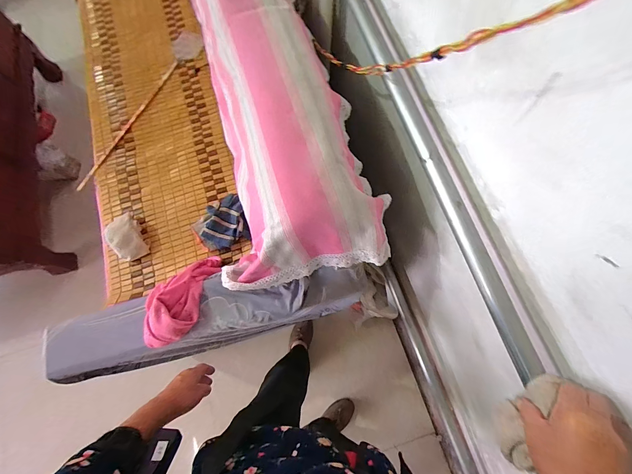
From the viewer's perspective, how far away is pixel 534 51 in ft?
0.940

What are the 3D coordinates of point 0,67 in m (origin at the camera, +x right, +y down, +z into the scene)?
(-1.458, -0.782, 1.342)

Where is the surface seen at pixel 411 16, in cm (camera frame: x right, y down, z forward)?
(16.1, -37.0, 47.6)

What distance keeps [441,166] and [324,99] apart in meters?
0.246

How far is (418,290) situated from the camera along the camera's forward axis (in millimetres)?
852

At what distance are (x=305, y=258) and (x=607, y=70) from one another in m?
0.472

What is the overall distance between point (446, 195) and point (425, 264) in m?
0.346

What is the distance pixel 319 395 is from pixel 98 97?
146.6 centimetres

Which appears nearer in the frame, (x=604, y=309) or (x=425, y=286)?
(x=604, y=309)

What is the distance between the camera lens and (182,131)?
102.7 cm

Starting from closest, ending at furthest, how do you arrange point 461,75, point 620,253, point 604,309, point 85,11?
point 620,253 → point 604,309 → point 461,75 → point 85,11

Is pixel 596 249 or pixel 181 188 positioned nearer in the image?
pixel 596 249

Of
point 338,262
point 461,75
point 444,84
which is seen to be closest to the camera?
point 461,75

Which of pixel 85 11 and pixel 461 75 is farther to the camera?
pixel 85 11

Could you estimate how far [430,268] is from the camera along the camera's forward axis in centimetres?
71.8

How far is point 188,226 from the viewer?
90.5 cm

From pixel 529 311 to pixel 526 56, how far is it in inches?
13.25

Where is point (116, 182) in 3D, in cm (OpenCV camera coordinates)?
(-68.0, -18.4, 98.0)

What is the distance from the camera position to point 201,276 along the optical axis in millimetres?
698

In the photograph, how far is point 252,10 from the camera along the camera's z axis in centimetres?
63.4

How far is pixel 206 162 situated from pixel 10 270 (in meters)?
0.911

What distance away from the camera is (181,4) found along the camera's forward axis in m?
1.218

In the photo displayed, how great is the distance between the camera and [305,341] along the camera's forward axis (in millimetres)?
1159
